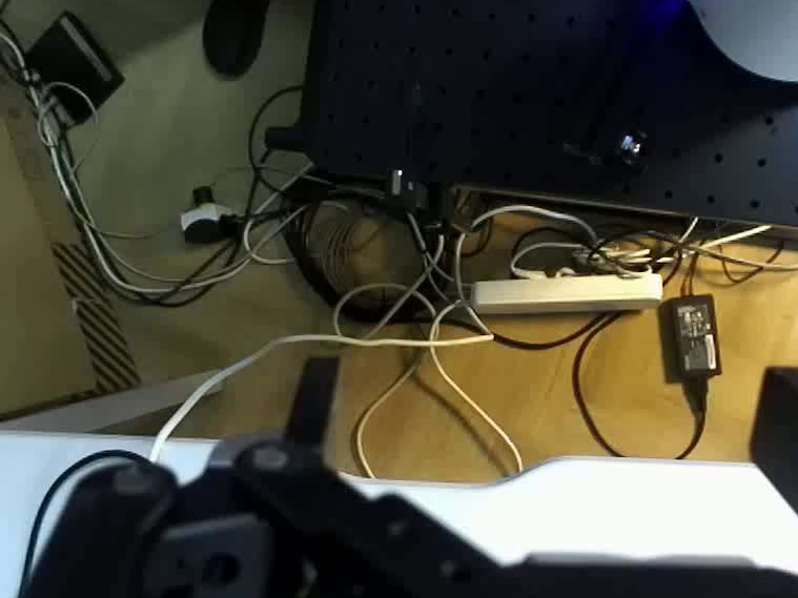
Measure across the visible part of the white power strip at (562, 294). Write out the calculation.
Real span ≈ 30.8 cm
Edge pixels: (471, 298), (661, 291)
Apparent span = √((661 − 471)² + (298 − 291)²) = 190 px
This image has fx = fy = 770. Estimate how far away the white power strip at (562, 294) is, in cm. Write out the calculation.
Depth = focal length × real span / apparent span = 770 × 30.8 / 190 = 124.8 cm
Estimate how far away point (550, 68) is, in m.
0.629
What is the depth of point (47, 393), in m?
1.223
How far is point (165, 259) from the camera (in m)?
1.518
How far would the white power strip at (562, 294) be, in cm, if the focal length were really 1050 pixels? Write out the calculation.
Depth = focal length × real span / apparent span = 1050 × 30.8 / 190 = 170.2 cm
